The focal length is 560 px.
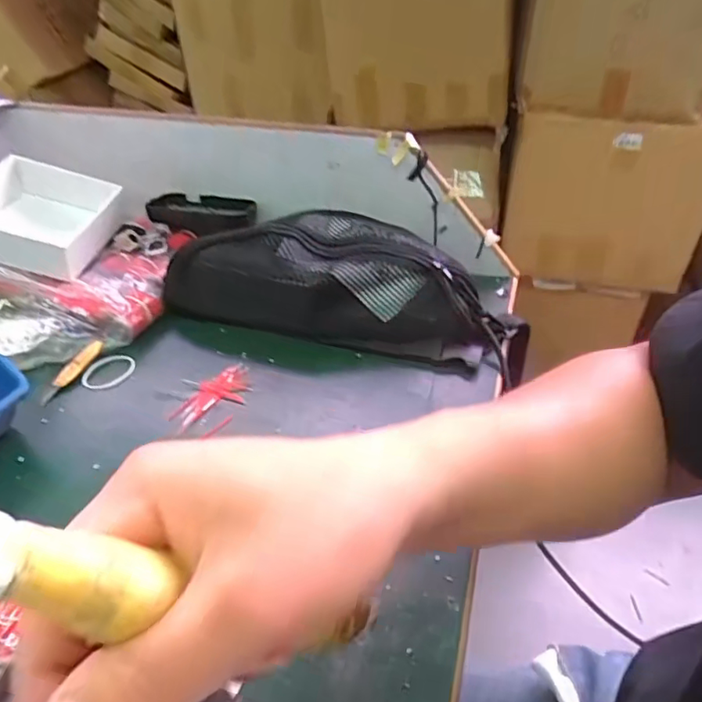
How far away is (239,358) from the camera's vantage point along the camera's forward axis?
0.49 metres

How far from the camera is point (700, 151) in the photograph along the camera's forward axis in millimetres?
1088

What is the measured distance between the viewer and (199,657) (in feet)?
0.45

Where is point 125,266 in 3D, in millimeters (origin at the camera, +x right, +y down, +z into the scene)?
(-216, -81, 547)

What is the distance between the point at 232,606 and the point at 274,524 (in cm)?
2.3

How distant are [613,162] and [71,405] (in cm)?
103.6

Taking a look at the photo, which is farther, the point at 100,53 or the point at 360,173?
the point at 100,53

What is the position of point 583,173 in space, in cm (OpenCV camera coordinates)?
(45.5, -34.7, 108.9)

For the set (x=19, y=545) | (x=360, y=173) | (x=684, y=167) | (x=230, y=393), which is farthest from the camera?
(x=684, y=167)

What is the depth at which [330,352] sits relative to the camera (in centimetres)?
50.0

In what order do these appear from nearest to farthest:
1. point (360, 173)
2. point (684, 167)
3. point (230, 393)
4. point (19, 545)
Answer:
point (19, 545), point (230, 393), point (360, 173), point (684, 167)

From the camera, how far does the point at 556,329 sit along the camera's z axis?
1.56 meters

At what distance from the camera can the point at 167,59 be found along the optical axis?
4.740 feet

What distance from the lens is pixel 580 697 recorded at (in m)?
0.39

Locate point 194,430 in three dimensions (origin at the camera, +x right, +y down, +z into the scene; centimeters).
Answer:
(-11.7, 5.9, 42.1)

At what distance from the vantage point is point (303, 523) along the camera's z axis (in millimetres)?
158

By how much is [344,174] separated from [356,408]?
0.812 feet

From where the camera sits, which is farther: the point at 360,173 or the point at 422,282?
the point at 360,173

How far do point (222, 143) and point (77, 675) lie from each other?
1.788 ft

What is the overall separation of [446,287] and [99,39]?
1.48 meters

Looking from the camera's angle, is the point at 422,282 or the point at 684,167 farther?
the point at 684,167

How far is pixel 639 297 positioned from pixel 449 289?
116.5cm

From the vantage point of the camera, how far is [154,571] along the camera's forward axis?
0.15m
